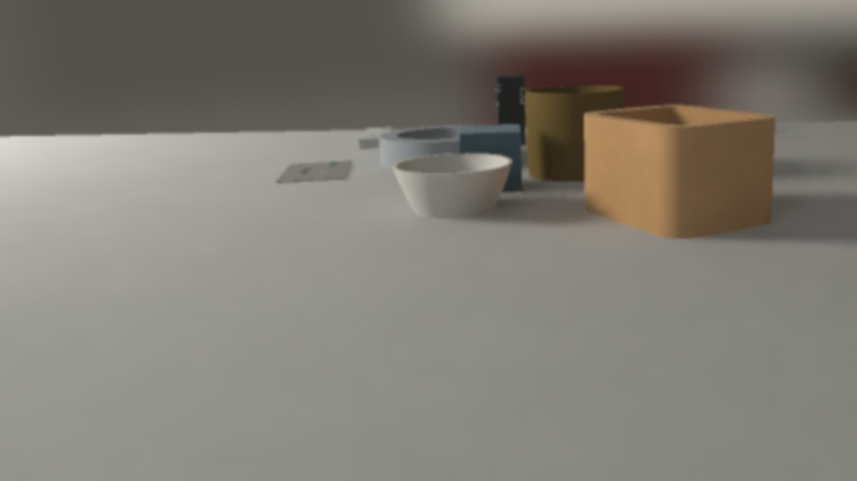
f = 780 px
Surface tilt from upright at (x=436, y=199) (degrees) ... 24°
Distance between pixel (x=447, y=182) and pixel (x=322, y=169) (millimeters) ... 230 millimeters
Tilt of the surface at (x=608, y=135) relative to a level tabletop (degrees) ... 90°
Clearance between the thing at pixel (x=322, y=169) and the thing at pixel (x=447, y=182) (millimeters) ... 113 millimeters
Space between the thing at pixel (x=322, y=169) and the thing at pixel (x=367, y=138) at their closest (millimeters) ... 75 millimeters
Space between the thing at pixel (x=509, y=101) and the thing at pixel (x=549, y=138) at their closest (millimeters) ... 115 millimeters
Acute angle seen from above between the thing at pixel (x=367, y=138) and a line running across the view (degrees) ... 90°
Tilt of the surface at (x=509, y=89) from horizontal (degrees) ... 90°
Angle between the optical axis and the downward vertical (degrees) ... 75°
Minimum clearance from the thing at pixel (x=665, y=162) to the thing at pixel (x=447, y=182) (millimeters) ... 45 millimeters
